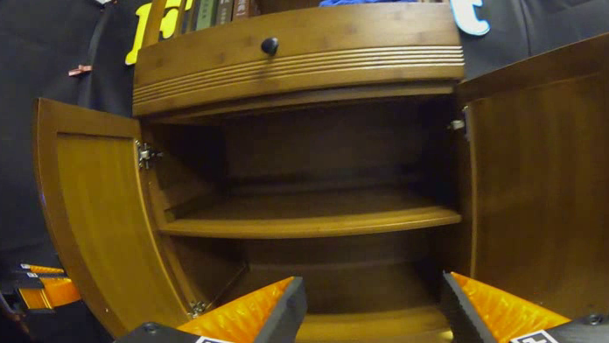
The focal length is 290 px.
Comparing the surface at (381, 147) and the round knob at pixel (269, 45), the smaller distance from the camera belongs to the round knob at pixel (269, 45).
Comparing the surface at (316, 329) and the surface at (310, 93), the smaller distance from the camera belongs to the surface at (310, 93).
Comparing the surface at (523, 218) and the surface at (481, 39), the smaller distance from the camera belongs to the surface at (523, 218).
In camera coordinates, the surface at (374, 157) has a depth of 28.5 cm.
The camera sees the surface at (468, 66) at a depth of 30.2 cm.
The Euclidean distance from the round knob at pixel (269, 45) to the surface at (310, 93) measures 3.8 cm.
